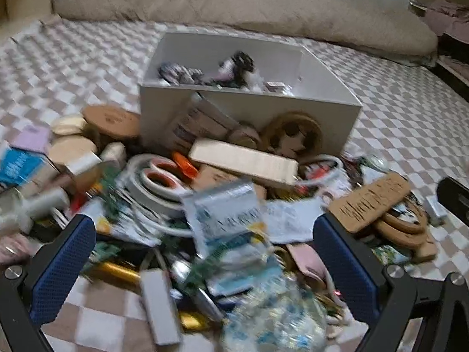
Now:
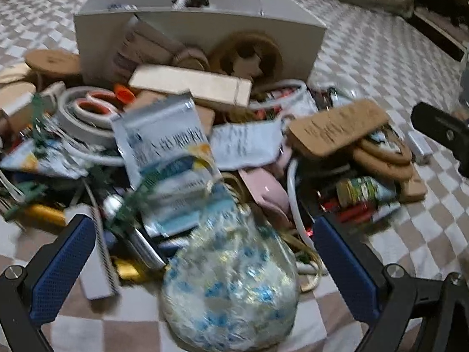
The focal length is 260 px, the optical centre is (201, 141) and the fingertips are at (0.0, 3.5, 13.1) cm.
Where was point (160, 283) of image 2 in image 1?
[219, 332]
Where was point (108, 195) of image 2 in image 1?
[176, 260]
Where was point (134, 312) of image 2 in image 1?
out of view
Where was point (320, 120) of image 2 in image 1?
[353, 199]
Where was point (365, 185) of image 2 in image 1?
[385, 252]
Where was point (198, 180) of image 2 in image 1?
[255, 251]
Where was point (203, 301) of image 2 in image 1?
[255, 346]
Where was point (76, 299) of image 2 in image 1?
[142, 342]
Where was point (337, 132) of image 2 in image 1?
[366, 209]
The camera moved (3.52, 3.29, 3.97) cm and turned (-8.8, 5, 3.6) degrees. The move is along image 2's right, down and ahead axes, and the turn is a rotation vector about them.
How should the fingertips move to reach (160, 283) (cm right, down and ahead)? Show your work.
In image 1: (219, 332)
Lens distortion: too large to triangulate
Depth ≈ 16.5 cm
Right of the camera ≈ -2.9 cm
Down from the camera ≈ 10.2 cm
Offset = (right, down, depth) − fingertips = (-2.9, 10.2, 16.5) − (0.0, 3.5, 13.1) = (-2.9, 6.7, 3.4) cm
Between the fingers? no
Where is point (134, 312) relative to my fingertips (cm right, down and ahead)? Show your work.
In image 1: out of view, so can't triangulate
Depth ≈ 14.7 cm
Right of the camera ≈ -4.6 cm
Down from the camera ≈ 11.8 cm
Offset = (right, down, depth) − fingertips = (-4.6, 11.8, 14.7) − (0.0, 3.5, 13.1) = (-4.6, 8.3, 1.6) cm
Between the fingers? no
